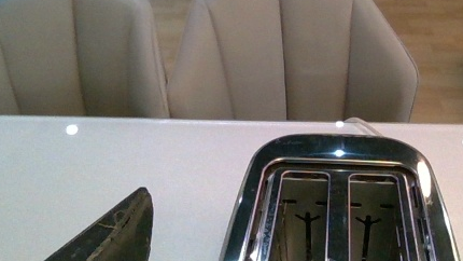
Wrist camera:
The toaster has a depth from the camera of 27.5 centimeters.
Aligning the fingers with the toaster, as seen in the wrist camera, takes a vertical move of 15.2 centimeters down.
Laterally, the toaster lies away from the gripper tips by 2.3 centimeters to the right.
